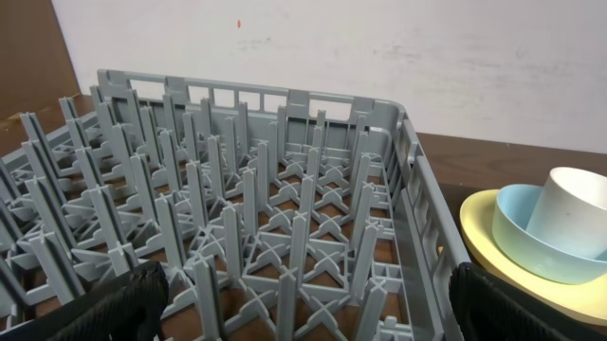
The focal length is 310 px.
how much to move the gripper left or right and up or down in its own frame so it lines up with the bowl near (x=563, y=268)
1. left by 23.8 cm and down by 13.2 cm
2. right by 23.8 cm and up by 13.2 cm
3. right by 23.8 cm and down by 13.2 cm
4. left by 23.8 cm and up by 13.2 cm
3
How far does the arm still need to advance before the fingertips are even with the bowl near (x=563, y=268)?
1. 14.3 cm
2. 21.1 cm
1
